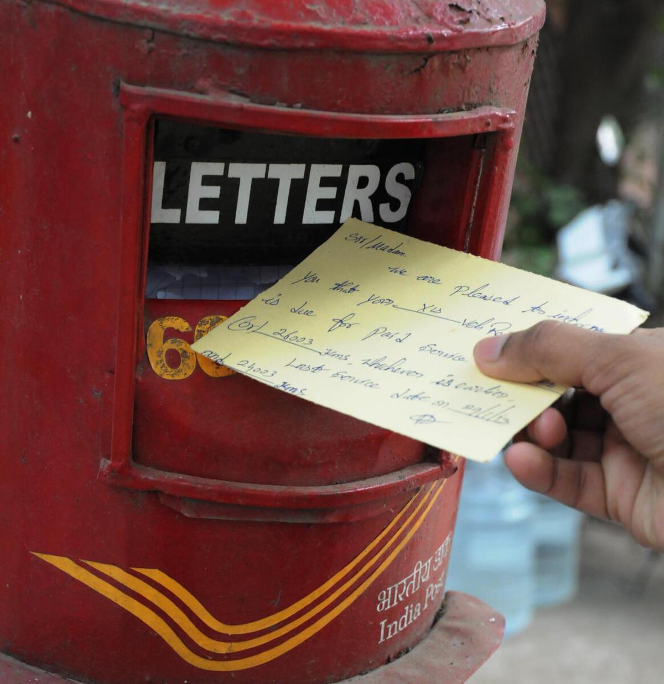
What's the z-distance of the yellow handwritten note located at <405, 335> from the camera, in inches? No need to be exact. The z-distance from the camera to the yellow handwritten note located at <405, 335> is 21 inches.
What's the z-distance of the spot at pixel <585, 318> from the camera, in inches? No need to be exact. The z-distance from the camera to the spot at pixel <585, 318> is 21 inches.
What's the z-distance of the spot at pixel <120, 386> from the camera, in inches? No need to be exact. The z-distance from the camera to the spot at pixel <120, 386> is 21 inches.
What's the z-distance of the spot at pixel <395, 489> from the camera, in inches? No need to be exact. The z-distance from the camera to the spot at pixel <395, 489> is 22 inches.
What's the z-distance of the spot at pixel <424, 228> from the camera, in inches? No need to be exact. The z-distance from the camera to the spot at pixel <424, 228> is 23 inches.
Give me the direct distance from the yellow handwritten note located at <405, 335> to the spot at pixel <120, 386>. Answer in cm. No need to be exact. Taking depth into account, the yellow handwritten note located at <405, 335> and the spot at pixel <120, 386> are 10 centimetres apart.
